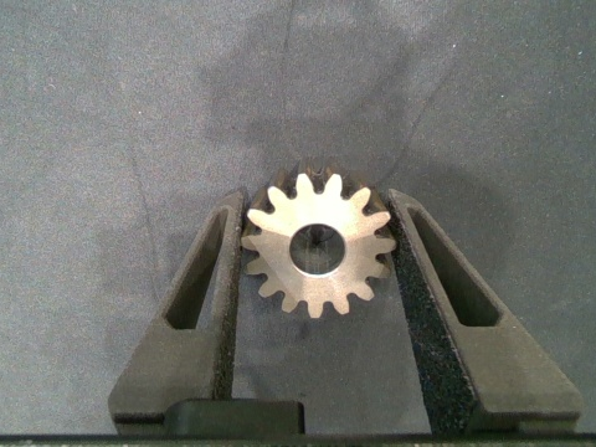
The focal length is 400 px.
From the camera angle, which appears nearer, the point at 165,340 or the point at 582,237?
the point at 165,340

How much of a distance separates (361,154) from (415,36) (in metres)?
0.04

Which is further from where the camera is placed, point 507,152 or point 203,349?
point 507,152

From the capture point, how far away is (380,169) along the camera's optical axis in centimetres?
12.6

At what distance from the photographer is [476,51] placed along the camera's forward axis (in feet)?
0.37

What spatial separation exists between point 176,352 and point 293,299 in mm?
49

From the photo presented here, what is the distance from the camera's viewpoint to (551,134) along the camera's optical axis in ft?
0.40

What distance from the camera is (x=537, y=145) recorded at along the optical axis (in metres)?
0.12

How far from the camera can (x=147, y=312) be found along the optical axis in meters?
0.15

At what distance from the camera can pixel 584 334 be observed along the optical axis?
143 millimetres

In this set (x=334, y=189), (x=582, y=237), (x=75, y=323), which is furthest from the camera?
(x=75, y=323)

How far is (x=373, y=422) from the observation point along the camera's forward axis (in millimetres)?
161

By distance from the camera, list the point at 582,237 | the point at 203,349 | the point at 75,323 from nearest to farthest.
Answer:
the point at 203,349
the point at 582,237
the point at 75,323

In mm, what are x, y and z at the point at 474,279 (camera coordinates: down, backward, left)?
(12, -86, -37)

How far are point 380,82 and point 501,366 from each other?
81mm

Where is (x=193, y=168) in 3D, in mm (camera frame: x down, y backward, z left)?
(-18, -129, 34)

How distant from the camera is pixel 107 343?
6.10 inches

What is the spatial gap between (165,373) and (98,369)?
0.12m

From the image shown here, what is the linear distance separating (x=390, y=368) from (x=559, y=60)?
0.11 metres

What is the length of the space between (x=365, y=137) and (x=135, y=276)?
0.09 metres

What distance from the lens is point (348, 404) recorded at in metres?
0.16

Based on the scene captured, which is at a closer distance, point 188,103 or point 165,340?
point 165,340

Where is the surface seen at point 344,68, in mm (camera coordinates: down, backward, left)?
(-45, -117, -13)
